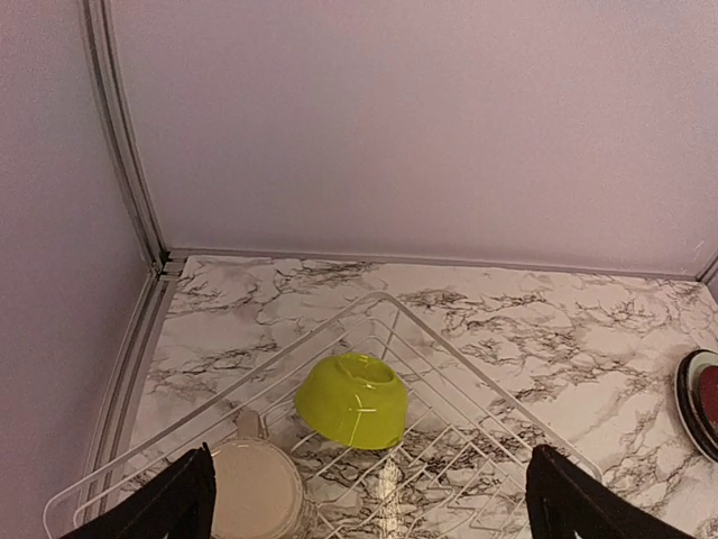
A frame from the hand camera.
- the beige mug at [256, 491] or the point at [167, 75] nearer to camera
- The beige mug at [256, 491].
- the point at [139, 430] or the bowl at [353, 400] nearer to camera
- The bowl at [353, 400].
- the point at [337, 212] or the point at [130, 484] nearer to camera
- The point at [130, 484].
